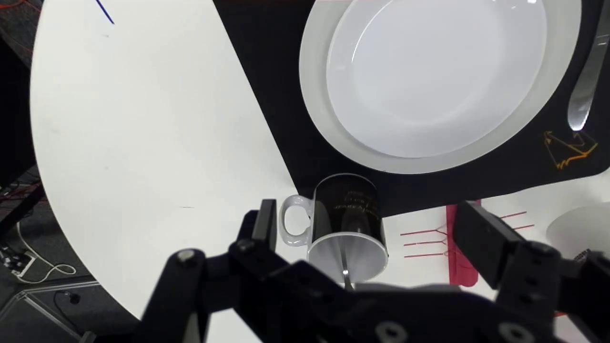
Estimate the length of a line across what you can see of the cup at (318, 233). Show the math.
Real size ≈ 11.2 cm
Opposite edges: (283, 240), (382, 223)
Apparent size = √((382 − 283)² + (240 − 223)²) = 100 px
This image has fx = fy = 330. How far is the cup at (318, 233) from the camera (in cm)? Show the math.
Depth = focal length × real size / apparent size = 330 × 11.2 / 100 = 37.0 cm
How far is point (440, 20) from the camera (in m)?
0.29
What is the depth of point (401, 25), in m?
0.29
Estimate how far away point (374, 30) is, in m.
0.30
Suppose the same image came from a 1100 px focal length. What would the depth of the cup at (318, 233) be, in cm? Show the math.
Depth = focal length × real size / apparent size = 1100 × 11.2 / 100 = 123.2 cm
